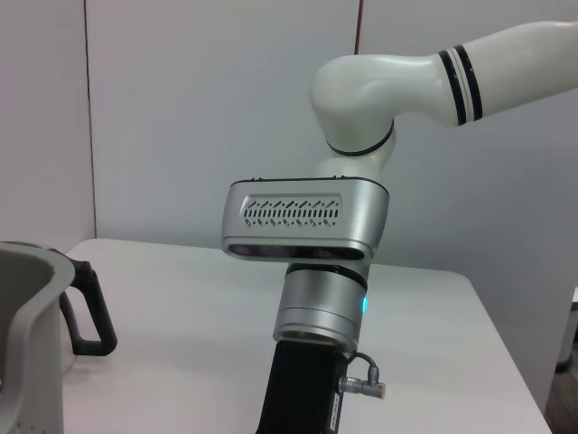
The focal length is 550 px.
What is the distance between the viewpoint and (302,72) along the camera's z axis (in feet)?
2.68

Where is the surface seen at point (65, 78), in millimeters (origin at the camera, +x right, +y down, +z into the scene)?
(-299, -196, 766)

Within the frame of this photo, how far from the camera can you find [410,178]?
85.4cm

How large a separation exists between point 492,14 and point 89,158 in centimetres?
62.9

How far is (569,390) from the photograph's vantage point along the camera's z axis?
1.80 meters

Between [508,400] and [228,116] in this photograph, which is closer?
[508,400]

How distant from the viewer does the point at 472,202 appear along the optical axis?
855 millimetres

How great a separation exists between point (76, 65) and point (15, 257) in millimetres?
560

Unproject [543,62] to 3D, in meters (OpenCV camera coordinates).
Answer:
(0.197, -0.119, 0.421)

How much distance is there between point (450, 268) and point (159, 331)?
0.49 meters

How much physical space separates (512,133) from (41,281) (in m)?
0.71

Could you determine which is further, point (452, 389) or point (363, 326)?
point (363, 326)

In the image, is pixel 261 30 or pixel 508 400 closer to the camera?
pixel 508 400

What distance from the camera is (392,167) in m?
0.85

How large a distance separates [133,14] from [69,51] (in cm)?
10.5

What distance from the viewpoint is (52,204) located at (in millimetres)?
758

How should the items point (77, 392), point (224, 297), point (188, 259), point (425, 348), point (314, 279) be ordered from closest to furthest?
point (314, 279) → point (77, 392) → point (425, 348) → point (224, 297) → point (188, 259)

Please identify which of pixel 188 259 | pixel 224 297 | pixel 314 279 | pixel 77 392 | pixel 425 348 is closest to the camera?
pixel 314 279

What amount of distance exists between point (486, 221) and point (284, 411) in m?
0.60

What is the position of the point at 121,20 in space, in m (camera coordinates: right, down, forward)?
(-0.231, -0.287, 0.796)

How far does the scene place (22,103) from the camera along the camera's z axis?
2.198 feet

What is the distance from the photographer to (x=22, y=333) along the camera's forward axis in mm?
234

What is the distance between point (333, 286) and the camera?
1.246 ft
